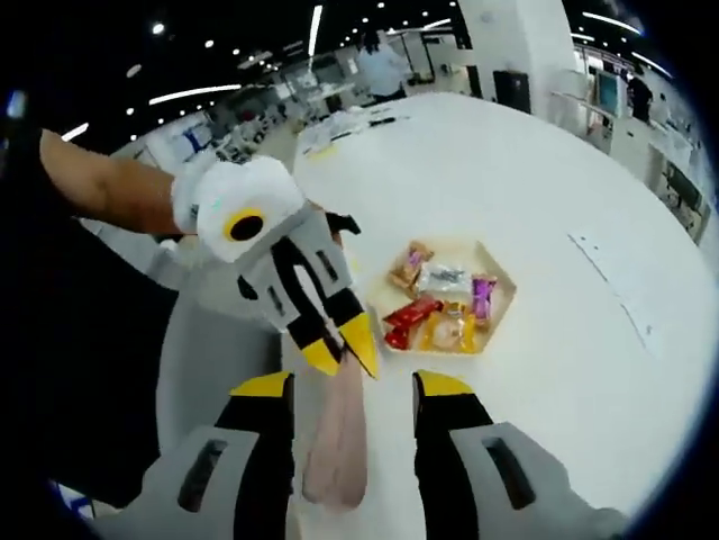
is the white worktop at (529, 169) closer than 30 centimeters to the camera No.
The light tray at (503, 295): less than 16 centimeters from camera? No.
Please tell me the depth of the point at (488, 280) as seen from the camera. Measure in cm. 31.3 centimeters.
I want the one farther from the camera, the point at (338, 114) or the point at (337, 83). The point at (337, 83).
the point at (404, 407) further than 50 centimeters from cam No.
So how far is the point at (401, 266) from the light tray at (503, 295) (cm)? 16.7 centimeters.
